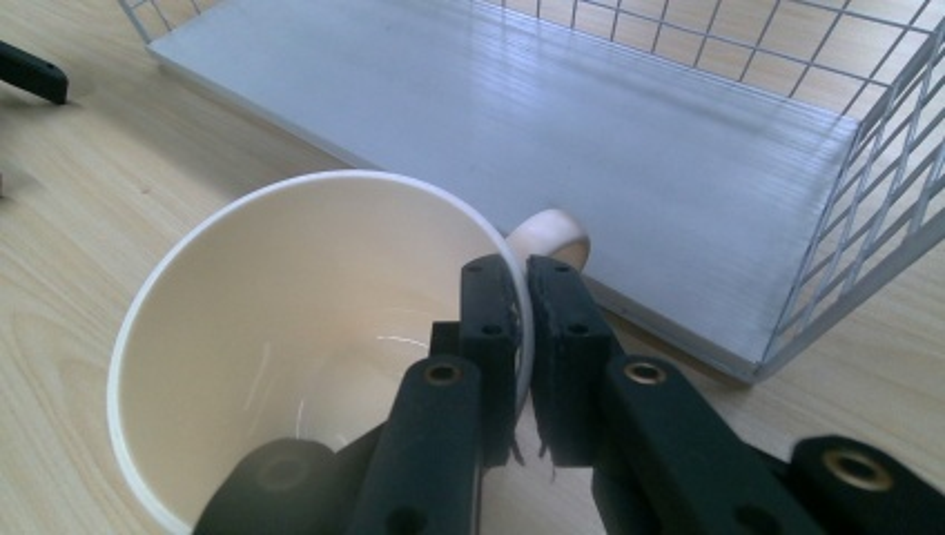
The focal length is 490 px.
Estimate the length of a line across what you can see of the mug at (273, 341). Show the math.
True span ~ 13.1 cm
Edge pixels: (108, 404), (577, 227)
Span in pixels = sqrt((577 - 108)**2 + (404 - 227)**2) = 501 px
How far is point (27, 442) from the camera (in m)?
0.188
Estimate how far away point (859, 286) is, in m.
0.124
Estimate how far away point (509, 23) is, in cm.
30.4
